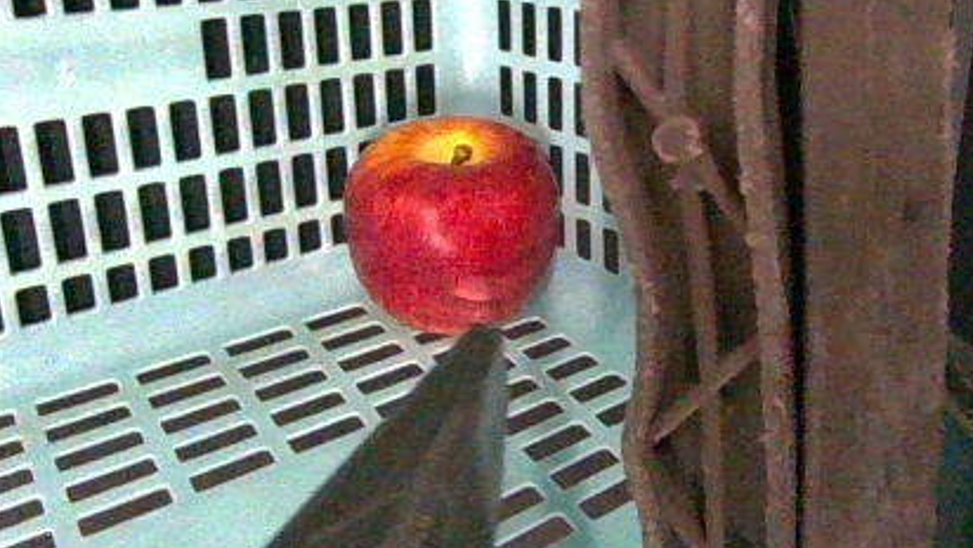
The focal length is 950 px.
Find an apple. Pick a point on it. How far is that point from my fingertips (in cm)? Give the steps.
Where the fingertips would meet: pixel (705, 351), depth ≈ 10.2 cm
Apple: pixel (452, 223), depth ≈ 32.8 cm
Ahead = object depth - fingertip depth = 32.8 - 10.2 = 22.6 cm
Right of the fingertips ≈ -6.8 cm
Down from the fingertips ≈ 0.3 cm
Distance = √(ahead² + right² + down²) = √(22.6² + (-6.8)² + 0.3²) = 23.6 cm
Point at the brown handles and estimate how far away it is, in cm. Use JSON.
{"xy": [870, 50], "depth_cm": 7.0}
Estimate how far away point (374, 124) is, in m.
0.372
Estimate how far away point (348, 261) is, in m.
0.378
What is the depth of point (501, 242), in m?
0.338
